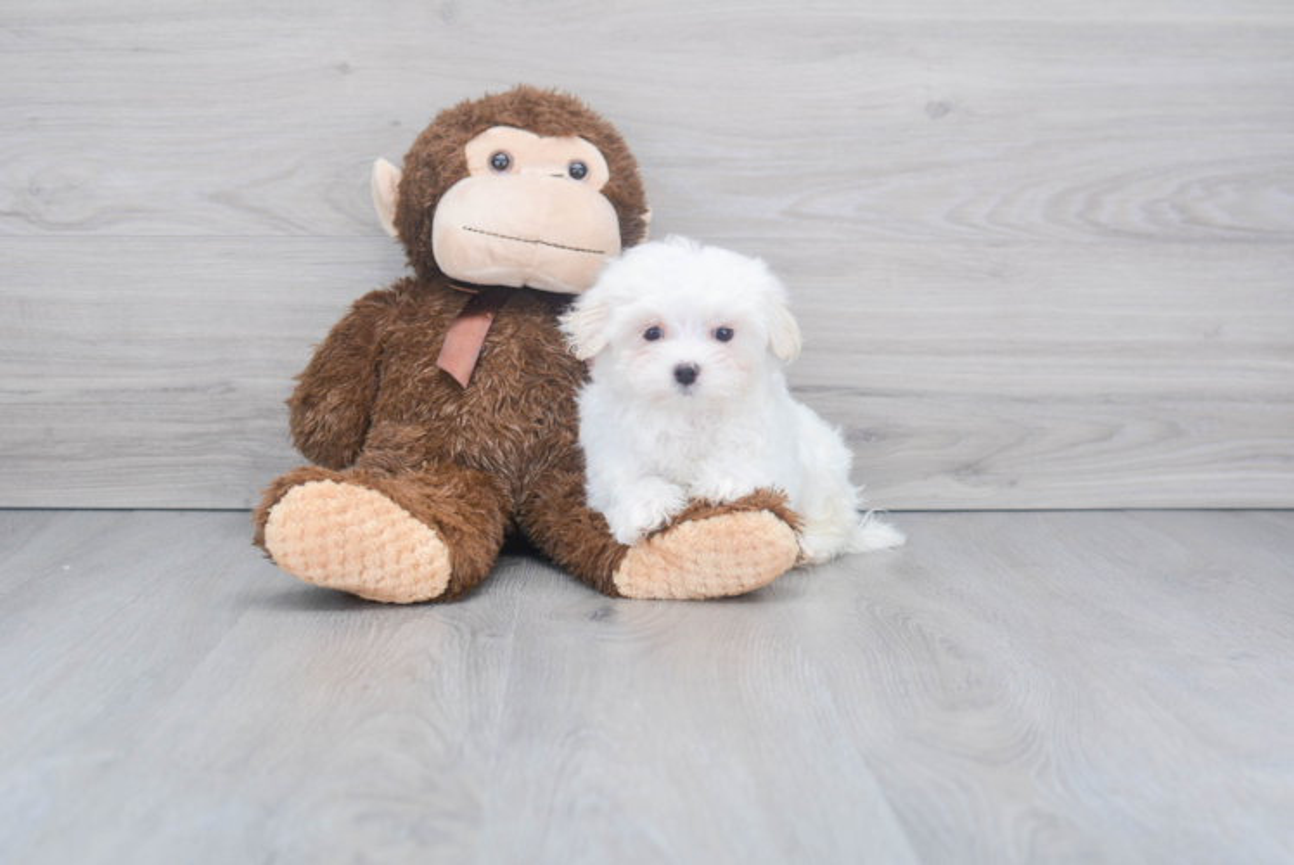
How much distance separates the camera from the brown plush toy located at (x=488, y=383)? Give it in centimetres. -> Approx. 103.0 centimetres.
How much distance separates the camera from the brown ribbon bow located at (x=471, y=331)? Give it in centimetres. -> Approx. 104.0 centimetres.
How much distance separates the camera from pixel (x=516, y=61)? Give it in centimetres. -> Approx. 113.1 centimetres.
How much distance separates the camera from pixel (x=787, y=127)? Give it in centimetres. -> Approx. 115.4 centimetres.
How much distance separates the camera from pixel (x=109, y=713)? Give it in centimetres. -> Approx. 78.2 centimetres.
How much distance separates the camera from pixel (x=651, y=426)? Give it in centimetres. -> Approx. 94.6 centimetres.
